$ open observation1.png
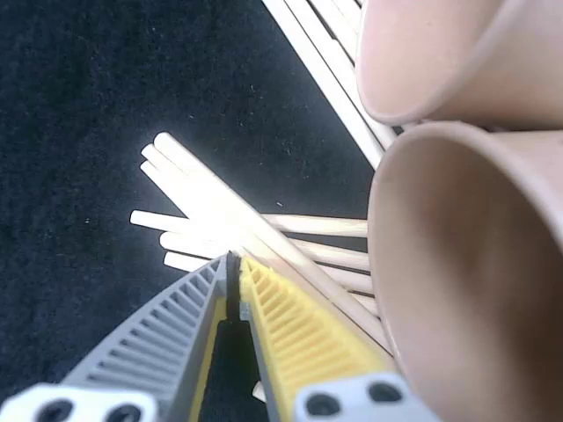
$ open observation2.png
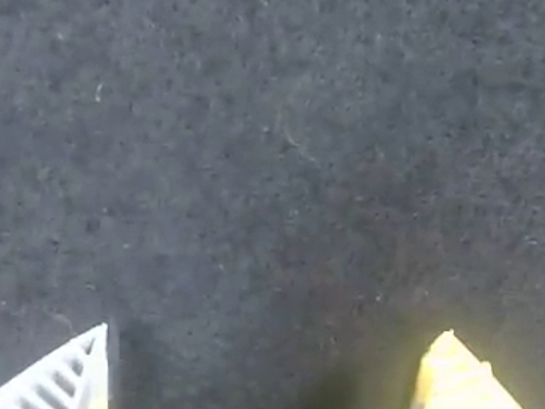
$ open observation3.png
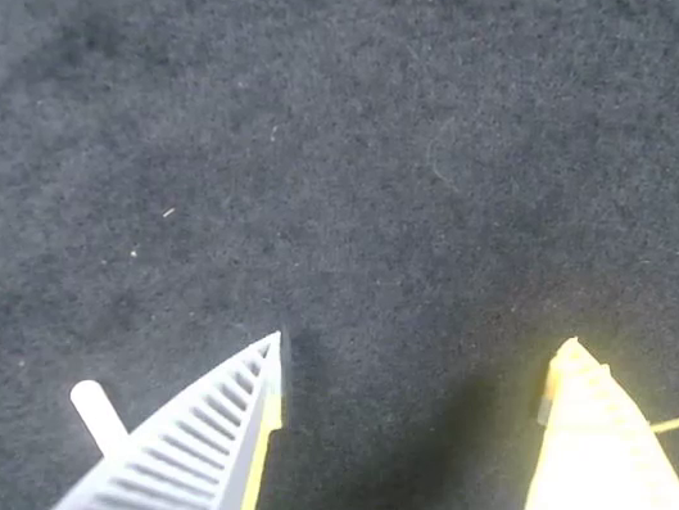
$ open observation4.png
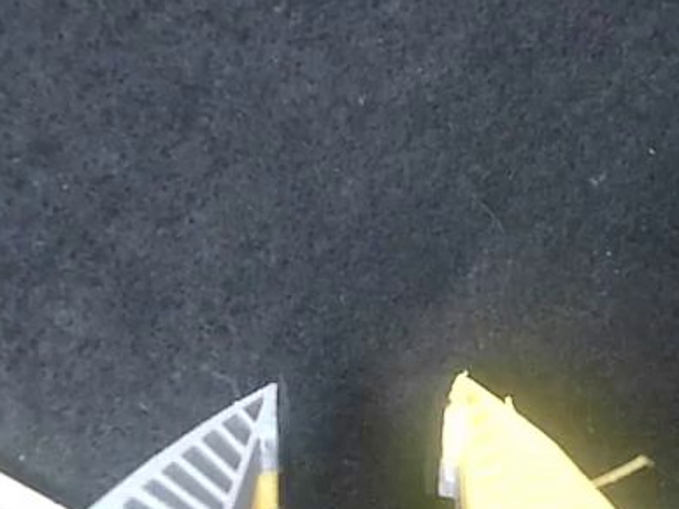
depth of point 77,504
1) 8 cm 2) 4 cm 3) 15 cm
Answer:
3
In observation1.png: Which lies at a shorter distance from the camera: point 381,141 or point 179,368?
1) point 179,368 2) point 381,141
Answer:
1
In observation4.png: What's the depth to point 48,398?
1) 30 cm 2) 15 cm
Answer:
2
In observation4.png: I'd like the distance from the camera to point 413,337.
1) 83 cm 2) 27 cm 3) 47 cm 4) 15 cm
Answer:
4
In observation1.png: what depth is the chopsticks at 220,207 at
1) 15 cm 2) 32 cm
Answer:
1
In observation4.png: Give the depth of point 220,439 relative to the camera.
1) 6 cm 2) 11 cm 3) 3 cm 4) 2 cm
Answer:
2
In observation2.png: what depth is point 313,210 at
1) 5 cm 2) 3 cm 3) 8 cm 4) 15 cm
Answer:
4
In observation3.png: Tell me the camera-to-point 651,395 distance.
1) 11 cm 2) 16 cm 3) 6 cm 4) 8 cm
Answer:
2
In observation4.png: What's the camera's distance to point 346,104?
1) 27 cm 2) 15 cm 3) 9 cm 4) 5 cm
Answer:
2
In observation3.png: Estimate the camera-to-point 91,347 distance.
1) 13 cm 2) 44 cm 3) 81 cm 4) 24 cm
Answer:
1
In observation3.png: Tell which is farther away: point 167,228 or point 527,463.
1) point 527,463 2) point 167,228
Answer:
1
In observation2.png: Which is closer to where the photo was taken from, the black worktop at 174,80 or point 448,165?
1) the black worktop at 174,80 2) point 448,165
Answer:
1
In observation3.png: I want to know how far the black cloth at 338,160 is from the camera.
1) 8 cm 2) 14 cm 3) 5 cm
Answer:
2
